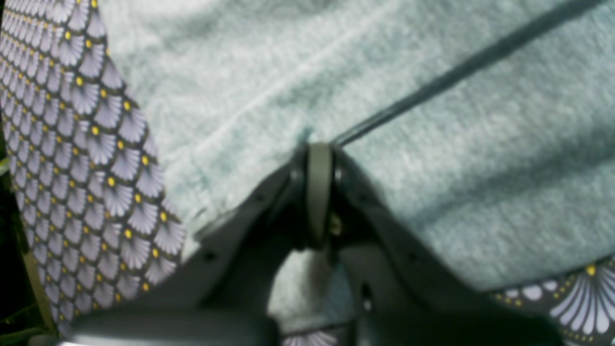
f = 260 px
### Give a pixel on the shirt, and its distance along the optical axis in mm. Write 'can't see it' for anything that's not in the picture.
<480, 191>, 86 mm

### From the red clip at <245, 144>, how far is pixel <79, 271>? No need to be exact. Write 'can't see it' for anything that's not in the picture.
can't see it

